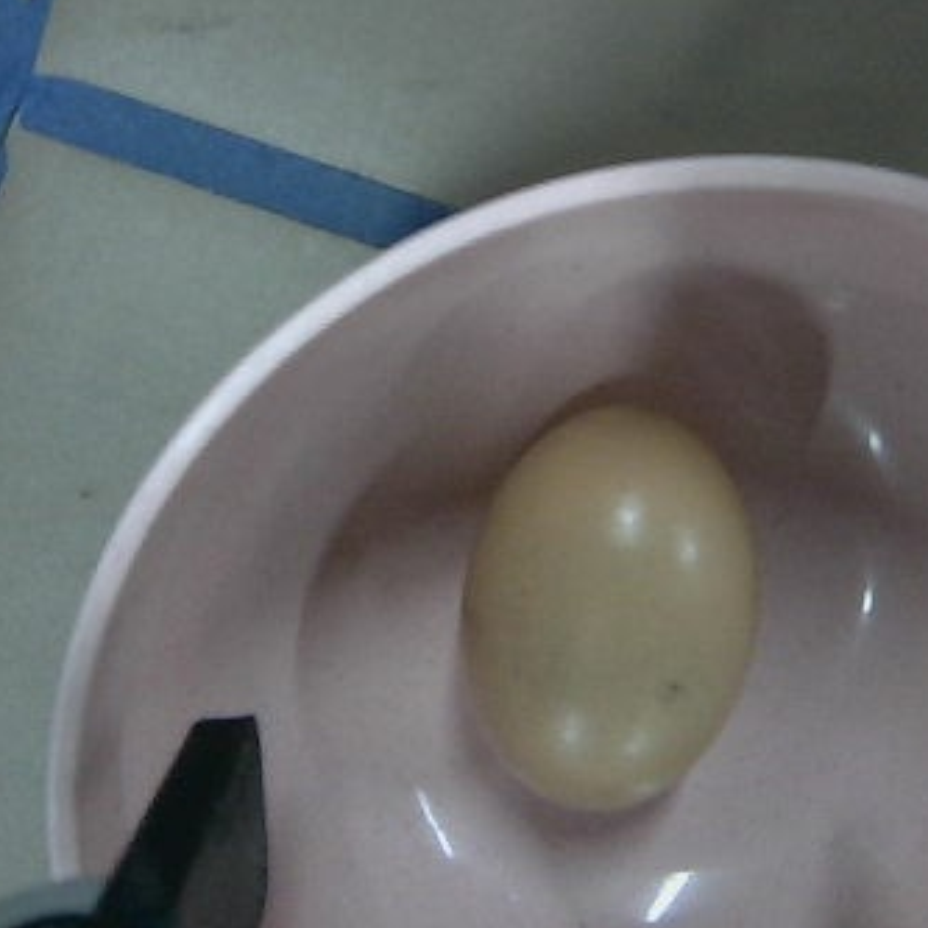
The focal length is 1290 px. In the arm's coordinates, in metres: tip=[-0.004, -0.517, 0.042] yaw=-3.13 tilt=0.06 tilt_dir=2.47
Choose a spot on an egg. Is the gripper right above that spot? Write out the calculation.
Egg: at (611, 603)
Where the gripper would land: (618, 710)
Error right in the picture: about -0.001 m
Error up in the picture: about 0.014 m
Picture right, in the arm's axes = (cos(yaw), sin(yaw)) = (cos(-3.13), sin(-3.13)) = (-1.000, -0.012)
Picture up, in the arm's axes = (-sin(yaw), cos(yaw)) = (0.012, -1.000)
Move = error right * picture right + error up * picture up = -0.001 * (-1.000, -0.012) + 0.014 * (0.012, -1.000) = (0.001, -0.014) m
Goal = tip + move = (-0.004, -0.517) + (0.001, -0.014) = (-0.003, -0.531) m
Distance to move = sqrt(0.001^2 + (-0.014)^2) = 0.014 m
Lined up (within 0.02 m)? 0.014 < 0.02, so yes
